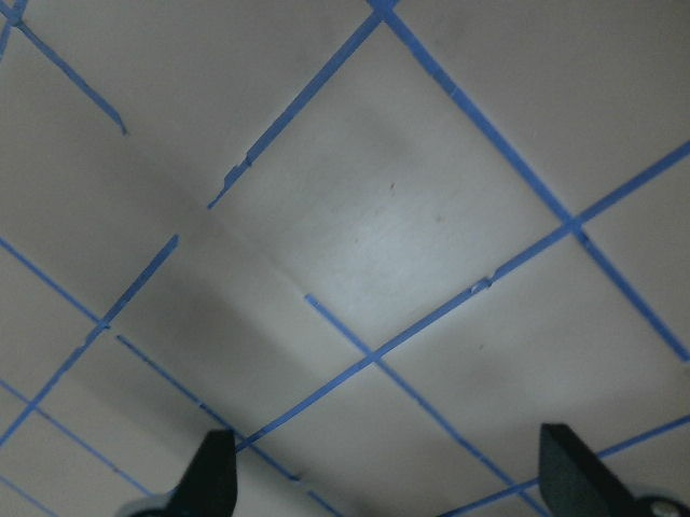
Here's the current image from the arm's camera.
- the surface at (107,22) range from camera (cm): 43.7
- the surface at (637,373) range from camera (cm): 49.3
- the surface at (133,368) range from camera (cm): 64.5
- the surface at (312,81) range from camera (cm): 42.4
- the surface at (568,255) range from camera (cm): 45.0
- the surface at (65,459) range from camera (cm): 78.3
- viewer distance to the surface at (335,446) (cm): 63.4
